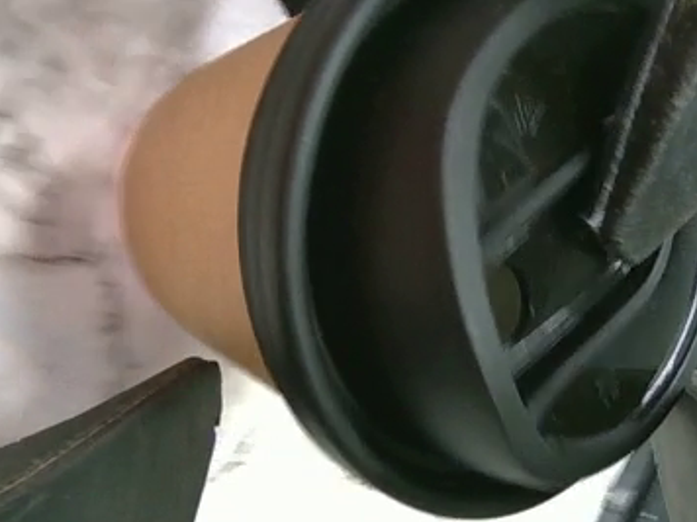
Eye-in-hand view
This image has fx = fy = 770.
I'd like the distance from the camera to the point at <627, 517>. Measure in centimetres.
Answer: around 30.1 cm
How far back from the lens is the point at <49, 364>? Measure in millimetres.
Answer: around 165 mm
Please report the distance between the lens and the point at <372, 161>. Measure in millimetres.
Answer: around 83 mm
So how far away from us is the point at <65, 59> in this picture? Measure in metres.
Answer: around 0.162 m
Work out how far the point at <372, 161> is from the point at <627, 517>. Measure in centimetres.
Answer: around 27.2 cm
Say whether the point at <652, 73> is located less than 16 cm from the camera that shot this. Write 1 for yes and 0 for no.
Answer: 1
